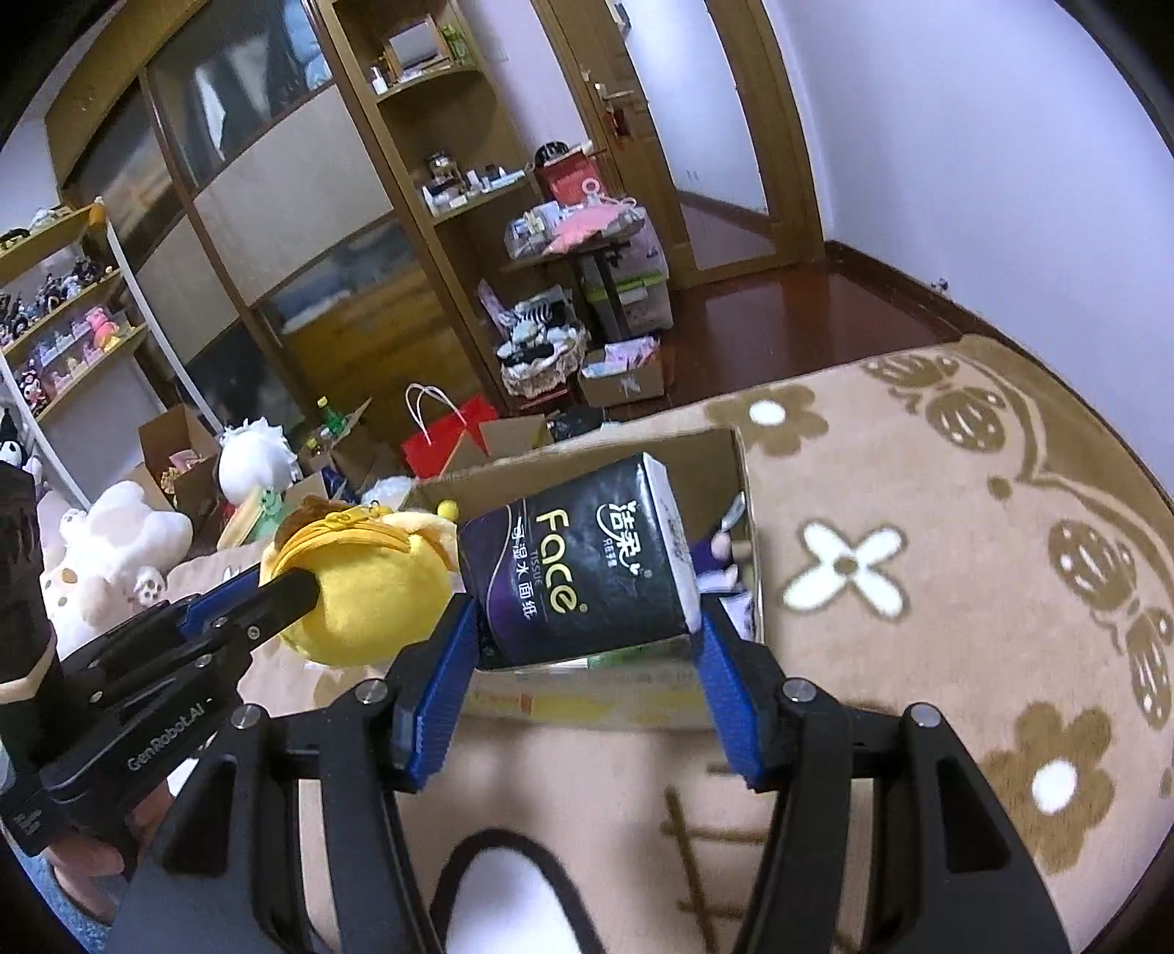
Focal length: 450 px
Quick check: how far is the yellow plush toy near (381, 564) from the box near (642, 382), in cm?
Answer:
About 115.1 centimetres.
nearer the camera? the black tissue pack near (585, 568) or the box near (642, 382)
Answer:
The black tissue pack.
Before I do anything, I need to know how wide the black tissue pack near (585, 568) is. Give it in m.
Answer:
About 0.042 metres.
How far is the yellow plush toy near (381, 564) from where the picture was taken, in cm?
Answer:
About 16.5 centimetres.
